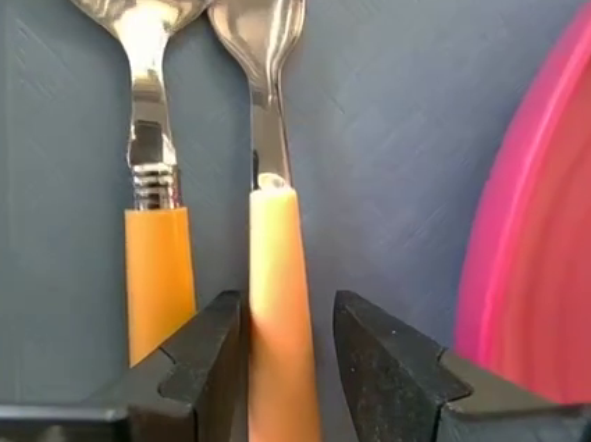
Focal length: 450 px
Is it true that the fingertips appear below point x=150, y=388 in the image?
No.
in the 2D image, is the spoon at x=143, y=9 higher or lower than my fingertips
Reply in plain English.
The spoon at x=143, y=9 is higher in the 2D image.
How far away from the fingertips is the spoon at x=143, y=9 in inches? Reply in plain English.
The straight-line distance between the gripper tips and the spoon at x=143, y=9 is 3.0 in.
